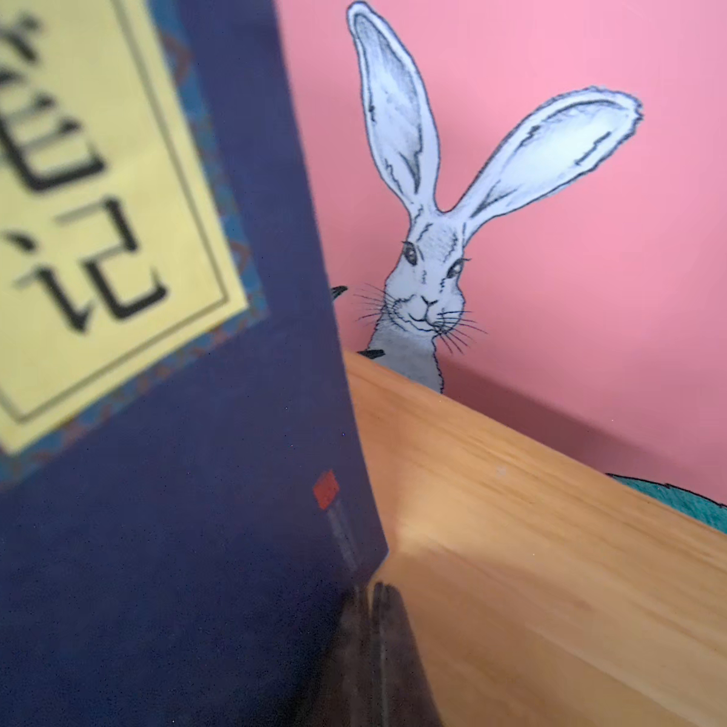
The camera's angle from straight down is 46°.
